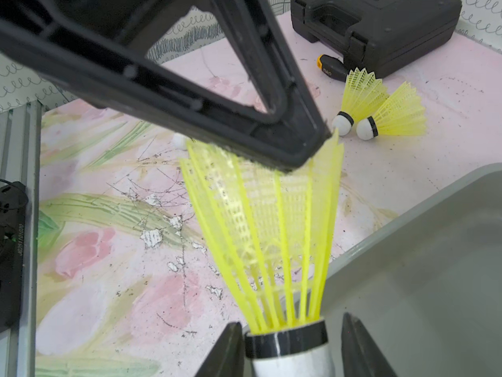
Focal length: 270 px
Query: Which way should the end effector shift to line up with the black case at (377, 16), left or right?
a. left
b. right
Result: b. right
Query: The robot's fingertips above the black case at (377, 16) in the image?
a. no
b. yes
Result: a. no
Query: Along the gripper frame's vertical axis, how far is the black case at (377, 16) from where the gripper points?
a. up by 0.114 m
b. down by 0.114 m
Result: a. up by 0.114 m
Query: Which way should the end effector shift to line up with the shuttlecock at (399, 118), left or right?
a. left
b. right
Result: b. right
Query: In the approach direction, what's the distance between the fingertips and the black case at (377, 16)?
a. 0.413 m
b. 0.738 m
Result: a. 0.413 m
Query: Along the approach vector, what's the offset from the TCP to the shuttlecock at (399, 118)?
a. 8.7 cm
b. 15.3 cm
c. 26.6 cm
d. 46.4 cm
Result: c. 26.6 cm
